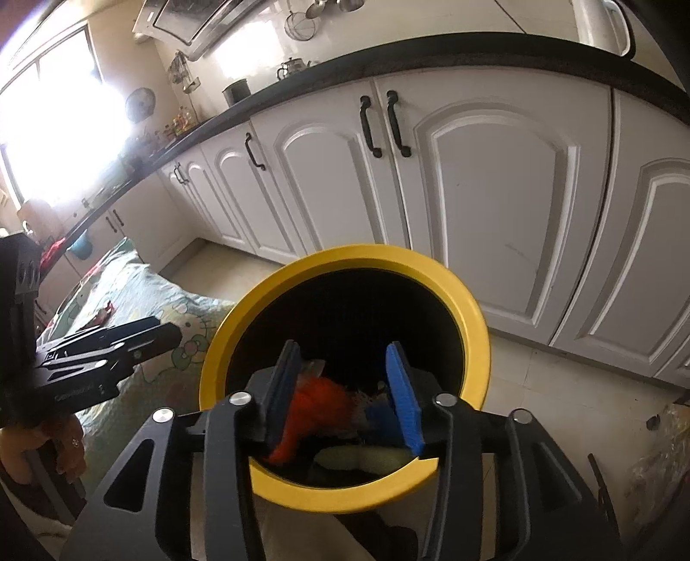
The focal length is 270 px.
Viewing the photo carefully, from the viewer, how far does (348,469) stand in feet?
0.875

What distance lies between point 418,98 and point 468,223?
0.817 feet

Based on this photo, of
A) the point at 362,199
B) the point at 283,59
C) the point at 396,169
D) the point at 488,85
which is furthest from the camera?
the point at 283,59

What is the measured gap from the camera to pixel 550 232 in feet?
1.154

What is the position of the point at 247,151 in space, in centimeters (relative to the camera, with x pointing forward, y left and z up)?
(69.6, 28.9, 40.0)

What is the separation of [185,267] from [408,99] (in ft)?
5.696

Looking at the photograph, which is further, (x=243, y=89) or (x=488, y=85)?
(x=243, y=89)

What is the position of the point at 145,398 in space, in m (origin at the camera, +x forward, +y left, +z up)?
(0.201, 0.207, -0.120)

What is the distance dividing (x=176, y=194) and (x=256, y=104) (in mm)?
1194

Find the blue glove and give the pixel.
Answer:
(382, 417)

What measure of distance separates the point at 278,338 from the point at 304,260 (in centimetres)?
10.4

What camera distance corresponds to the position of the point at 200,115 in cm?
156.0

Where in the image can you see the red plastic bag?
(319, 406)

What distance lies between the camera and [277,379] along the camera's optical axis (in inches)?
3.51

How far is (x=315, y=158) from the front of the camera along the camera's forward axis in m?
0.574

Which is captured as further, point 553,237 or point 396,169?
point 396,169

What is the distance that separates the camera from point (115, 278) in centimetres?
39.2

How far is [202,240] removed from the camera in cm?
169.8

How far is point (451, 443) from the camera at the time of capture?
0.188 feet
